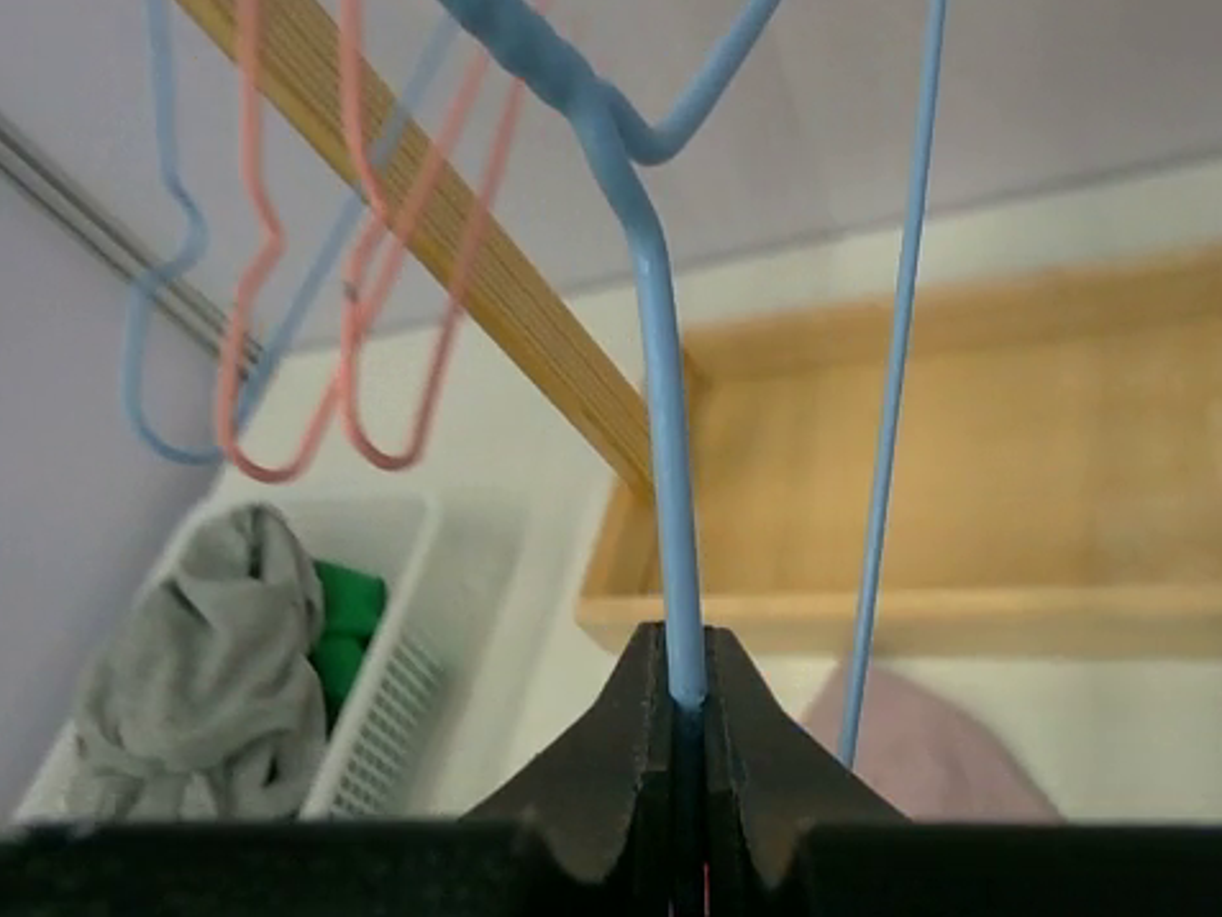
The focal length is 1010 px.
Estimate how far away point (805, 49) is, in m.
0.656
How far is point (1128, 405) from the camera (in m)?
0.586
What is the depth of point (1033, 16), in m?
0.611
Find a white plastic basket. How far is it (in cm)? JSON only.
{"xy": [357, 777], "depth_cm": 59.2}
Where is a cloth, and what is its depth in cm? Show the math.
Pixel: (203, 705)
Endpoints: (96, 662), (306, 662)
Span in the image = 306 - 96 = 210 px
True span ≈ 12.4 cm
Distance from the camera = focal length * true span / span in the image = 1010 * 12.4 / 210 = 59.6 cm
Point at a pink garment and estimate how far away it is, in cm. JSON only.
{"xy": [931, 762], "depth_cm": 52.1}
